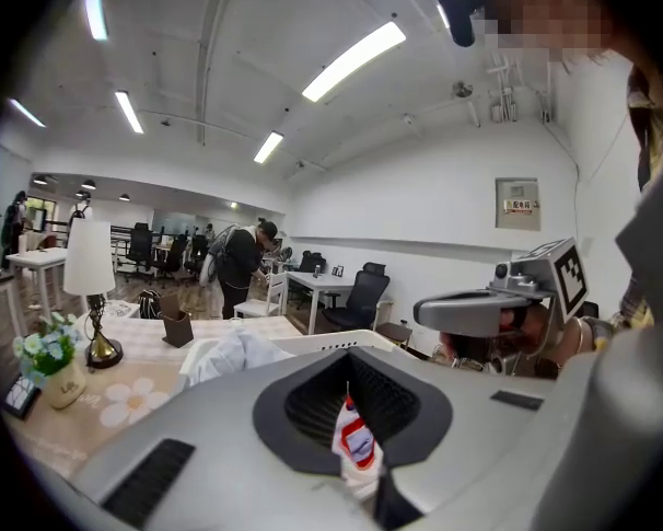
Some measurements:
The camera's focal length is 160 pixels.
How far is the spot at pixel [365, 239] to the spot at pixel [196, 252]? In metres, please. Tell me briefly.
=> Roughly 4.52 m in a straight line.
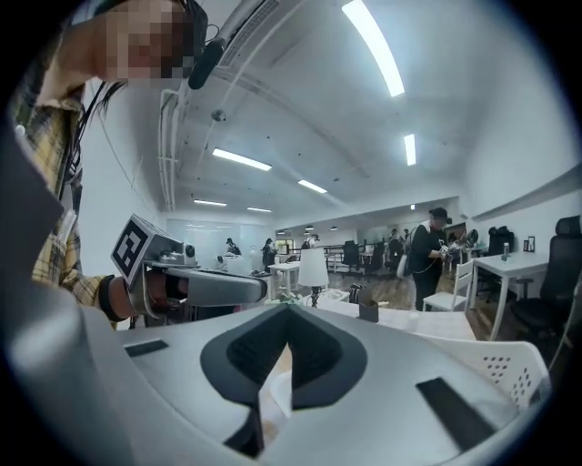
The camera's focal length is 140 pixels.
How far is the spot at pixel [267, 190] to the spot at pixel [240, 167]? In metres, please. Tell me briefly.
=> Roughly 1.87 m in a straight line.
